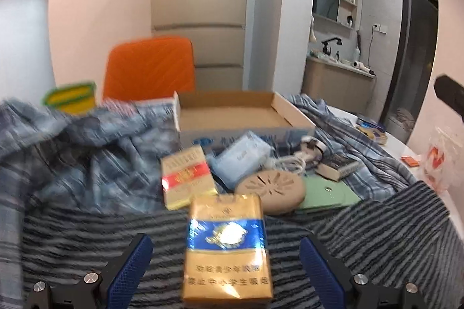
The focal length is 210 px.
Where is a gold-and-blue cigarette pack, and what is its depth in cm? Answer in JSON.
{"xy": [227, 251], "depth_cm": 11.1}
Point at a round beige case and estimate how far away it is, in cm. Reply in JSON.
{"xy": [272, 191], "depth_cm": 21.7}
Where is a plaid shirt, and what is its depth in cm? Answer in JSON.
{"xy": [68, 157], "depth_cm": 23.5}
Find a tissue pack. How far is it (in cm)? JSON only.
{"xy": [242, 157], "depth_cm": 25.5}
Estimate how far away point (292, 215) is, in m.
0.21
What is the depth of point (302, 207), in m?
0.21
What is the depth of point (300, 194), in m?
0.20
